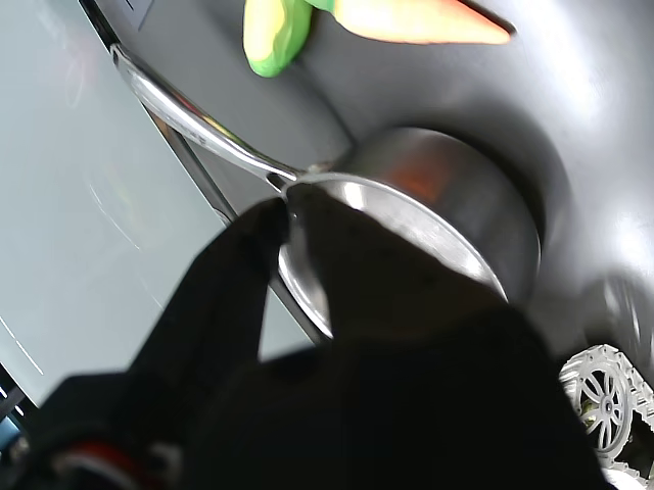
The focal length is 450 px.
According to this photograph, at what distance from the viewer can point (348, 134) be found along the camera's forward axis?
37.4cm

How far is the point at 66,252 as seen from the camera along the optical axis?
47.8cm

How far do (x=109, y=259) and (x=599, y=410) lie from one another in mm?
563

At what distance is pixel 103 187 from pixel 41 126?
12.7 centimetres

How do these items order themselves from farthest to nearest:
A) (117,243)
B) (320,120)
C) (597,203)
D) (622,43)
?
1. (117,243)
2. (320,120)
3. (597,203)
4. (622,43)

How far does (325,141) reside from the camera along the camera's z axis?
39.8 centimetres

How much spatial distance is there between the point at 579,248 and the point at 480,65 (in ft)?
0.518

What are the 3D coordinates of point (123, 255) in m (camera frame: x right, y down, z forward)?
(-0.247, 0.010, 0.522)

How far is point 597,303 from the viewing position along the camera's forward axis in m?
0.304

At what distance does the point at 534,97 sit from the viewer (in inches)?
9.71

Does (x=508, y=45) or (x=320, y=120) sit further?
(x=320, y=120)

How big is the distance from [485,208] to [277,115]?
23.7 centimetres

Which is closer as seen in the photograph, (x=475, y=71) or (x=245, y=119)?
(x=475, y=71)

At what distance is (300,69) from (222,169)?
0.217m

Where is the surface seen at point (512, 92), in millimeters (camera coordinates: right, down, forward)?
(131, -104, 255)

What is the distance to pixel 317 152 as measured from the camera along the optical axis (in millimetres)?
413

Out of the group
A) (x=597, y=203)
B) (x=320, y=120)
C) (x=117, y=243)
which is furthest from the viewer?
(x=117, y=243)

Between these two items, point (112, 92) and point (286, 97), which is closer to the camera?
point (286, 97)

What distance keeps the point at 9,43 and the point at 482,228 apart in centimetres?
61.6

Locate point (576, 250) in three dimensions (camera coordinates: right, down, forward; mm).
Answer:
(202, 2, 294)

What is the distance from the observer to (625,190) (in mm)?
237

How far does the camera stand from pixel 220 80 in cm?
43.1

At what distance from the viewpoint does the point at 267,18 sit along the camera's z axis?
0.934 ft
